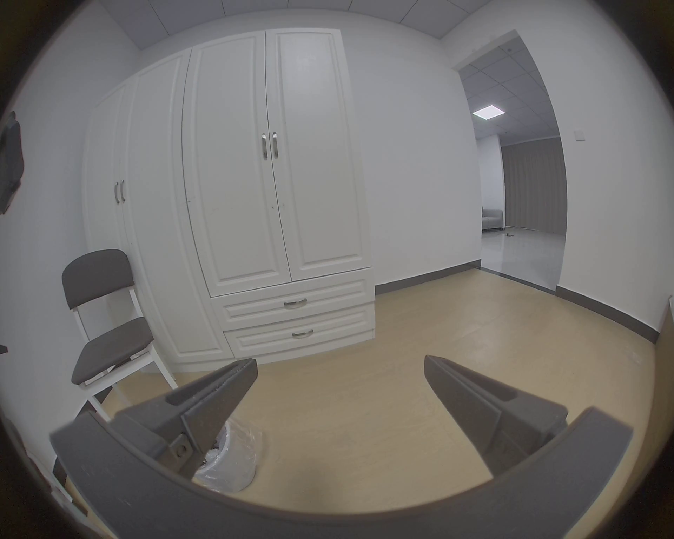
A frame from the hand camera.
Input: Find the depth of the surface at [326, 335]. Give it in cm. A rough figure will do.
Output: About 94 cm.
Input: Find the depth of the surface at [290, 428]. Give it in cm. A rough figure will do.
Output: About 55 cm.
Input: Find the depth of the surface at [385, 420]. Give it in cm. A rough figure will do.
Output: About 54 cm.
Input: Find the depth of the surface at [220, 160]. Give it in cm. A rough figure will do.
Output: About 61 cm.
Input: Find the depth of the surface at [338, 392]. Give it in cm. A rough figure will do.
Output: About 70 cm.
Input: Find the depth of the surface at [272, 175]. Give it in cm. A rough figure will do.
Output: About 69 cm.
